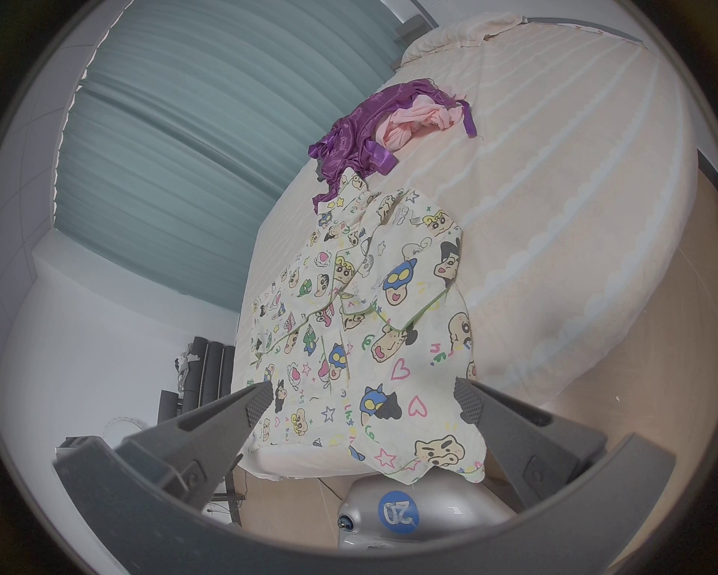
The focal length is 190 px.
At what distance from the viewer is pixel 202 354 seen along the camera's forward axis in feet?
5.280

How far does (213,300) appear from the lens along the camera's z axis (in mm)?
2014

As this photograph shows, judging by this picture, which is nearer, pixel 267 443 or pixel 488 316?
pixel 488 316

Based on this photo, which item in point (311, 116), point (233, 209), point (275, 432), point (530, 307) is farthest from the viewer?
point (233, 209)

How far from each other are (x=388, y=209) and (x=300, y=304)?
0.248 meters

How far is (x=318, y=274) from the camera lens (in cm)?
38.9

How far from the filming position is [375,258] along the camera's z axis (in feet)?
0.944

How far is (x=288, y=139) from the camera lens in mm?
1190

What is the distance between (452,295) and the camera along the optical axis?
185 mm

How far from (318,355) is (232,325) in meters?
2.390

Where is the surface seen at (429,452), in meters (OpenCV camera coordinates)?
(0.070, 0.161, 0.148)

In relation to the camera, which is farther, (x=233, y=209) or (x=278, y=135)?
(x=233, y=209)

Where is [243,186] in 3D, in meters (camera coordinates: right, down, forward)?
(-0.945, -0.830, 1.334)

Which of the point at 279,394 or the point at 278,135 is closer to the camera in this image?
the point at 279,394

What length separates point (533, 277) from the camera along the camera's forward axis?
0.135 m

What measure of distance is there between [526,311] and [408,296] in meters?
0.112

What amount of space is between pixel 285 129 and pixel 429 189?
1486 millimetres

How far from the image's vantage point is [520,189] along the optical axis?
16.4cm

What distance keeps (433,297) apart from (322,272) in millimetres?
252

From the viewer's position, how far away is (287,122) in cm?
109.6

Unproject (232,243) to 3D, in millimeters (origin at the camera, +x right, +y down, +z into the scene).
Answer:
(-1232, -430, 1665)

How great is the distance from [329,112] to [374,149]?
4.241ft

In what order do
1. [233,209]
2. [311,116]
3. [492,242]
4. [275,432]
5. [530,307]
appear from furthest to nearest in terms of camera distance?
[233,209], [311,116], [275,432], [492,242], [530,307]
